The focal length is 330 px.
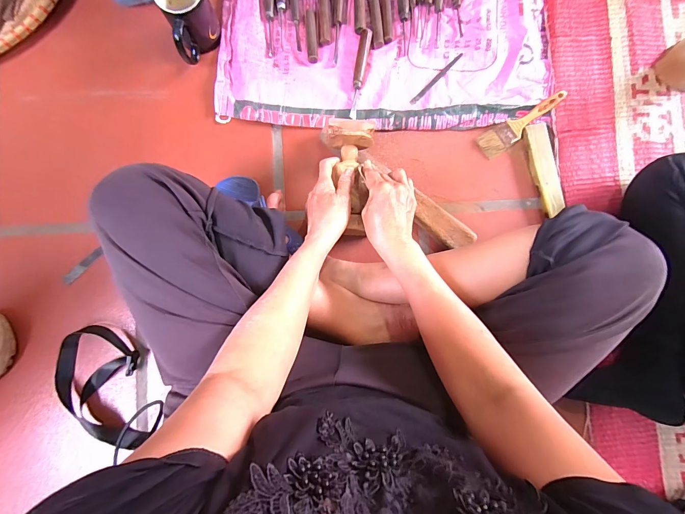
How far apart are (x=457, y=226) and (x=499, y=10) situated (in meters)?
0.429

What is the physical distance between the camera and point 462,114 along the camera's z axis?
0.601 meters

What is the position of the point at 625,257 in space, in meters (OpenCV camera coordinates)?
(0.325, 0.000, 0.373)

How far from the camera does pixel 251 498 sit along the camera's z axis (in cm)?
17.4

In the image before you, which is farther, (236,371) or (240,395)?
(236,371)

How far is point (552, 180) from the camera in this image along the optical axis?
1.930ft

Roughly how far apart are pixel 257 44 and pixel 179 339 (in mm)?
548

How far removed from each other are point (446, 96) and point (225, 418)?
62.7cm

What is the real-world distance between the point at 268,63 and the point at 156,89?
0.218 meters

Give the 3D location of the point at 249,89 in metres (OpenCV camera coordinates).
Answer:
(-0.172, -0.310, 0.603)

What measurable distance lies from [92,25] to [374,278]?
71.0 cm

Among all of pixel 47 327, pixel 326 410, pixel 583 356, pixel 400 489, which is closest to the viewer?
pixel 400 489

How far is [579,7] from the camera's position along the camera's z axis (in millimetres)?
626

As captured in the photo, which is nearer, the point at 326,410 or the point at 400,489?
the point at 400,489

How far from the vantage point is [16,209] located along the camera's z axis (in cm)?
58.6

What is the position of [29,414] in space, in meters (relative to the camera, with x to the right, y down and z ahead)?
(-0.545, 0.274, 0.567)

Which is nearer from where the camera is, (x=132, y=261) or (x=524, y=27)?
(x=132, y=261)

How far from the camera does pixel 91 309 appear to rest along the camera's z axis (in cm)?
59.3

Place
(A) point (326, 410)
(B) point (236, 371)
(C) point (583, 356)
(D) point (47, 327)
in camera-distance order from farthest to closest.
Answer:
1. (D) point (47, 327)
2. (C) point (583, 356)
3. (B) point (236, 371)
4. (A) point (326, 410)

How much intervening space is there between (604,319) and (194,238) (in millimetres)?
481

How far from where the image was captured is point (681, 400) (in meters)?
0.523

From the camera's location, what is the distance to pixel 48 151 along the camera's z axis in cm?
59.4

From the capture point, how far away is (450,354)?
0.381 metres
